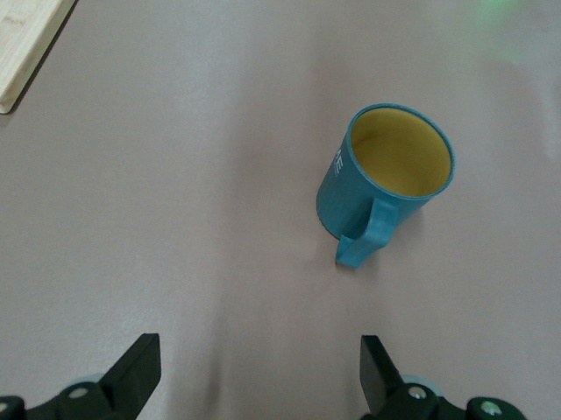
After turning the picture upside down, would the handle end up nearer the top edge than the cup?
Yes.

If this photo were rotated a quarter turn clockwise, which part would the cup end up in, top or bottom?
Bottom.

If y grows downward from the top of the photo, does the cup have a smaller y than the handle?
Yes.

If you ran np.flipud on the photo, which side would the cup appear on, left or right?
Right.

